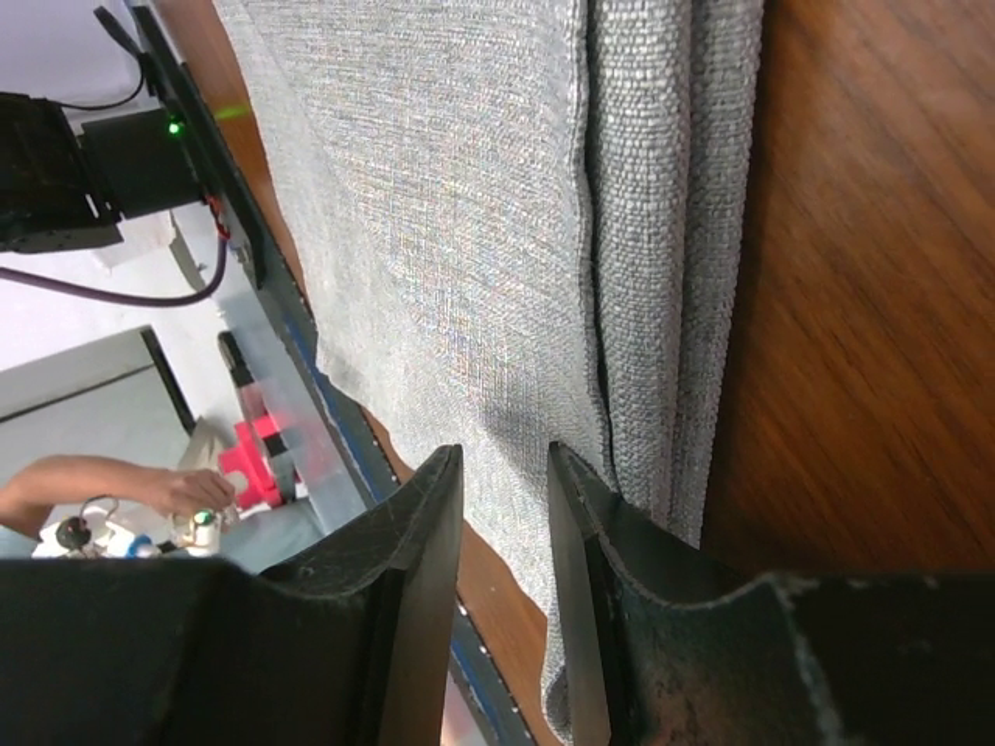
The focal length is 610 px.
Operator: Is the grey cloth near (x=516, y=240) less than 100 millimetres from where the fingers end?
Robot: Yes
